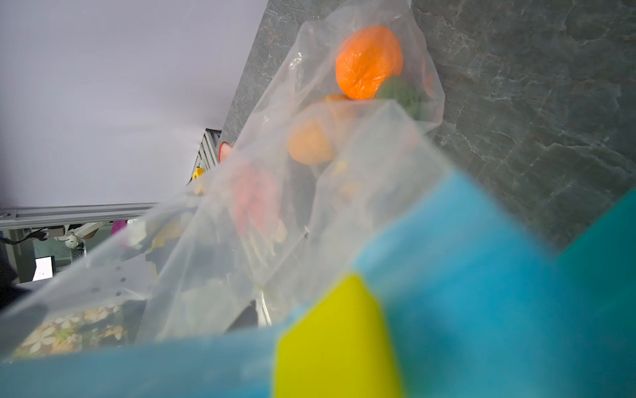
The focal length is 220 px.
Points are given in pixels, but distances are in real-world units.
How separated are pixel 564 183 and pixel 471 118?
71 mm

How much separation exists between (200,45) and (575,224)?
573 millimetres

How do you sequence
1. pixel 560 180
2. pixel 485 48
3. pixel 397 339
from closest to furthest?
pixel 397 339 < pixel 560 180 < pixel 485 48

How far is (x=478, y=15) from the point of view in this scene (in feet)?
0.570

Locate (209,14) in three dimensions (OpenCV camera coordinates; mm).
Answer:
(-204, -300, 405)

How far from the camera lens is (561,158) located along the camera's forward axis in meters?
0.144

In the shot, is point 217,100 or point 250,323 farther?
point 217,100

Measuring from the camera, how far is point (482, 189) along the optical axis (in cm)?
17.4

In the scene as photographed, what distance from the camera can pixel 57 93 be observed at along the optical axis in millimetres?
406

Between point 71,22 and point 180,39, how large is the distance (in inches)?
5.63

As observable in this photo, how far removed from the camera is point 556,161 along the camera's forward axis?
14.6cm

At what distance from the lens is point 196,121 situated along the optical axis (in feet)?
1.865

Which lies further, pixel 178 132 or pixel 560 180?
pixel 178 132

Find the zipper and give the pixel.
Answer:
[464, 275]

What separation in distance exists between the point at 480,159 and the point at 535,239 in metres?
0.063

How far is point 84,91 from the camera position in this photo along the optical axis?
0.422 metres

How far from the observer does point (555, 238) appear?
14.7cm

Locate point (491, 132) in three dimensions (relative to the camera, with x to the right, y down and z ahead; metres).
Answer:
(0.129, -0.042, 0.170)
